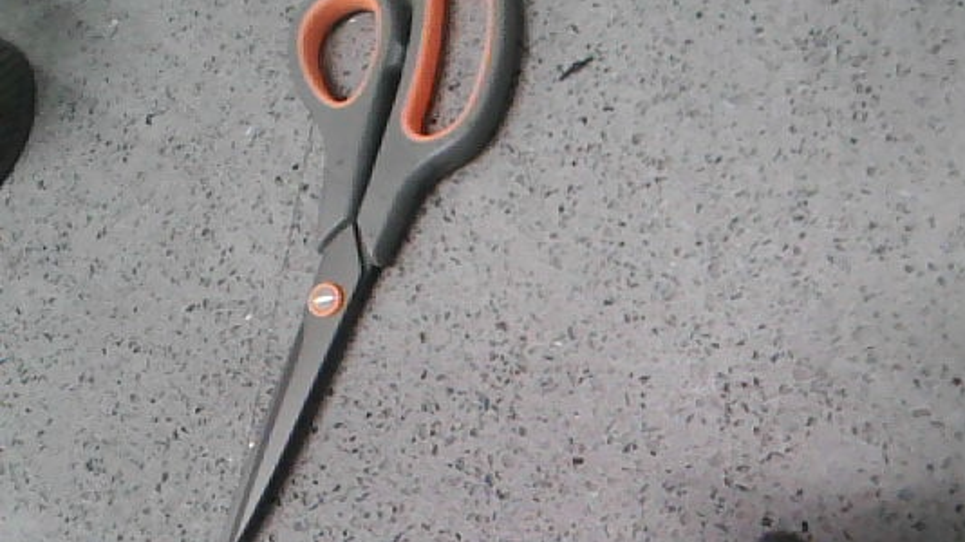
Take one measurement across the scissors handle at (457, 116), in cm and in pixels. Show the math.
True size ≈ 3.2 cm
Endpoints: (398, 101), (496, 126)
Apparent size = √((496 - 398)² + (126 - 101)²) = 101 px
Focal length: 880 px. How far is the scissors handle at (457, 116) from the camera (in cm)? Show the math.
Distance = focal length · true size / apparent size = 880 · 3.2 / 101 = 27.9 cm
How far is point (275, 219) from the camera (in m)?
0.288
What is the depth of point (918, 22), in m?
0.242
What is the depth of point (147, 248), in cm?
30.0
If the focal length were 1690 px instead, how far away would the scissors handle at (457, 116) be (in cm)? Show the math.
Distance = focal length · true size / apparent size = 1690 · 3.2 / 101 = 53.5 cm
